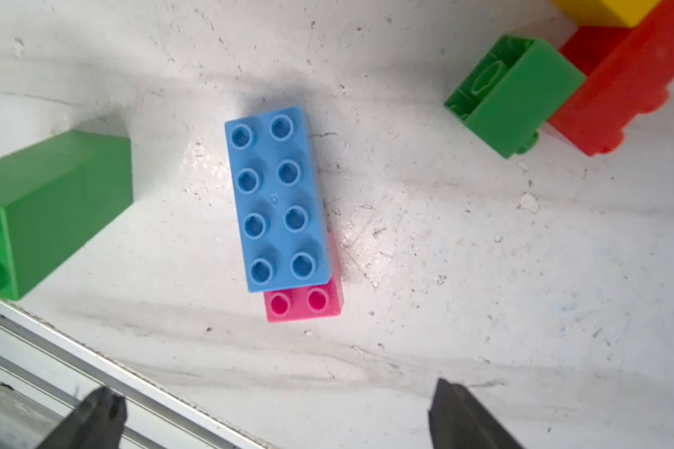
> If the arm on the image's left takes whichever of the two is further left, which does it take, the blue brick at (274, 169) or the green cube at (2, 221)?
the green cube
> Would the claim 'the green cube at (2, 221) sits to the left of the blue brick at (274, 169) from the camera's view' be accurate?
yes
